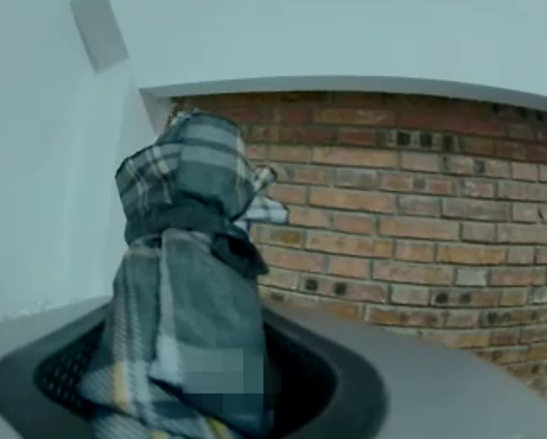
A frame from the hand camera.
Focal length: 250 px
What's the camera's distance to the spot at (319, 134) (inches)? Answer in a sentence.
The range from the camera to the spot at (319, 134) is 28.7in.

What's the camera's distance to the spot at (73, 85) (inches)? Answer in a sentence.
The range from the camera to the spot at (73, 85) is 20.1in.

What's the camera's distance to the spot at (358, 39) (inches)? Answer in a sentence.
The range from the camera to the spot at (358, 39) is 21.9in.

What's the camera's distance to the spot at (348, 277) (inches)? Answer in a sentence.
The range from the camera to the spot at (348, 277) is 28.9in.

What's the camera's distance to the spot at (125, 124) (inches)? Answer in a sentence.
The range from the camera to the spot at (125, 124) is 23.5in.

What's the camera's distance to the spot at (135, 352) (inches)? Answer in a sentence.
The range from the camera to the spot at (135, 352) is 2.6in.

